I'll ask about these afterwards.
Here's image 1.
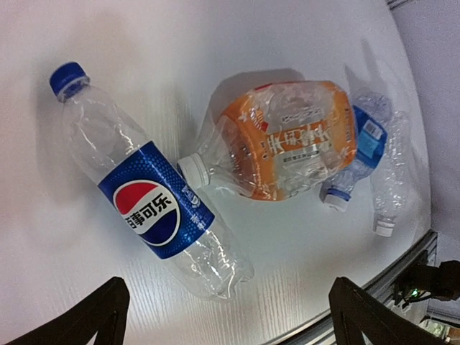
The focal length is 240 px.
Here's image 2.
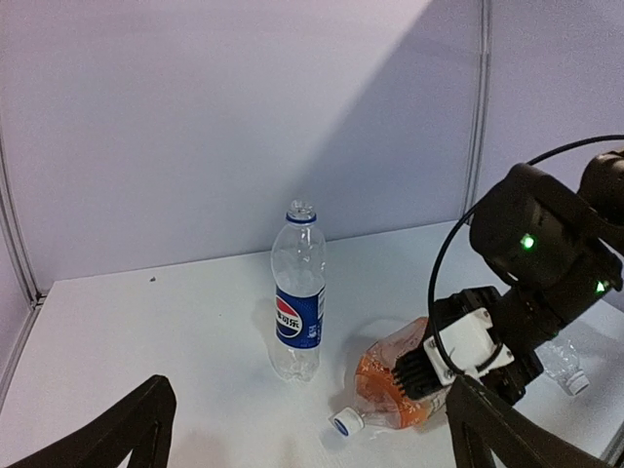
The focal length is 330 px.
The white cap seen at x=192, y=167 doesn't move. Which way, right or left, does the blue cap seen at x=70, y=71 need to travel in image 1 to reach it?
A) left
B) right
B)
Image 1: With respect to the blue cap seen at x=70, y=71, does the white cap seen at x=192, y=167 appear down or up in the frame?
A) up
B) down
B)
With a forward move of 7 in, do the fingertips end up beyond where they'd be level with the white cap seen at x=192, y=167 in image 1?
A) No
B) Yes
B)
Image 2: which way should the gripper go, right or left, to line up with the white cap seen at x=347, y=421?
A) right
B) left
A)
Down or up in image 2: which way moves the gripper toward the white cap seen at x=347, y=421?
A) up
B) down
B)
